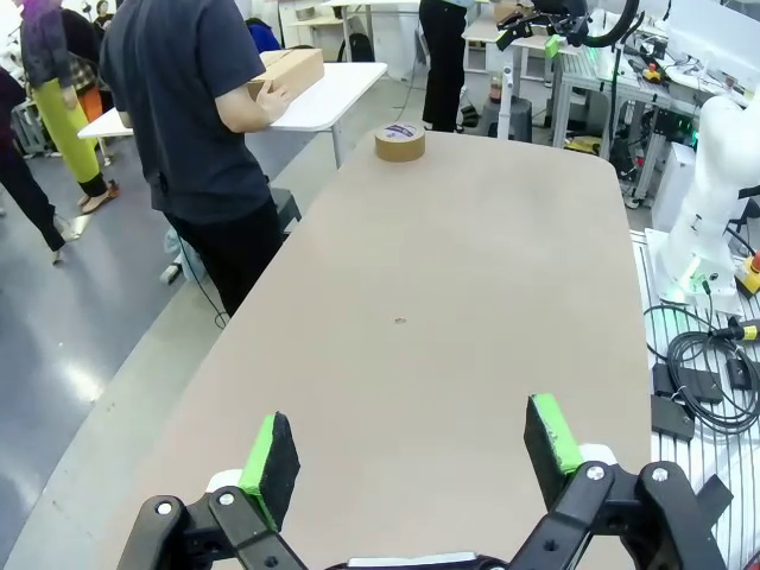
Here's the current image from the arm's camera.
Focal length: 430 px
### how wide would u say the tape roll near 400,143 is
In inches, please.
It measures about 4.2in.

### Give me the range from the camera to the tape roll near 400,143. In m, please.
0.862m from the camera.

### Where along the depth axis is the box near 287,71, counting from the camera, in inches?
Estimated at 47.2in.

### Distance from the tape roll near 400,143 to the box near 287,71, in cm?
I get 59.6cm.

